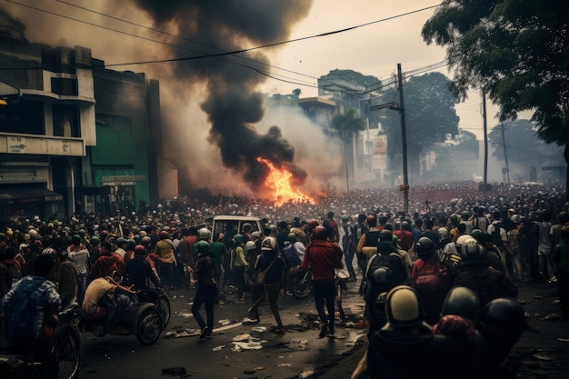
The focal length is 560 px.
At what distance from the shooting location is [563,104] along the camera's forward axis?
19.9 m

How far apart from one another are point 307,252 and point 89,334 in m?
4.36

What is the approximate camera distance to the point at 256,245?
12.1 m

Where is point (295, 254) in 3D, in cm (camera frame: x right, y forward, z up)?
(25, 1252, -146)

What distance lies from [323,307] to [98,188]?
2814 centimetres

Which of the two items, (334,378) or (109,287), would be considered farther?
(109,287)

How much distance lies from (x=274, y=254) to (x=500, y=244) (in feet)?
22.6

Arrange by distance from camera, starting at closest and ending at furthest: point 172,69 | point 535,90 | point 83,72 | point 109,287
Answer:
1. point 109,287
2. point 535,90
3. point 83,72
4. point 172,69

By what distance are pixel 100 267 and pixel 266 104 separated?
58.7m

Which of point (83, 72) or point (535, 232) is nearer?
point (535, 232)

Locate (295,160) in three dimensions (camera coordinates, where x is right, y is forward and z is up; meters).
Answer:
(1.31, 64.75, 3.37)

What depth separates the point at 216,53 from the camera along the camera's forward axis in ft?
129

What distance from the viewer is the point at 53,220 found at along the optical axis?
21.8 m

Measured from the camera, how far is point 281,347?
8.58m

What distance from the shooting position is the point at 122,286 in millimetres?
8805

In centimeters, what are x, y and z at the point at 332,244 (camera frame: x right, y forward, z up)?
(78, 910, -89)

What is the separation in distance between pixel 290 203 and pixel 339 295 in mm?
27689

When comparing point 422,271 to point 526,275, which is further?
point 526,275

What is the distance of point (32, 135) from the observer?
3083cm

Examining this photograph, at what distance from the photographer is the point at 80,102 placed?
3444 centimetres

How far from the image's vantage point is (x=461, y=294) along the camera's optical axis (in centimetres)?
398

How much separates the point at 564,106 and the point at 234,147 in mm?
26329

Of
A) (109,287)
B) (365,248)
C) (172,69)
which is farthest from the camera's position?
(172,69)
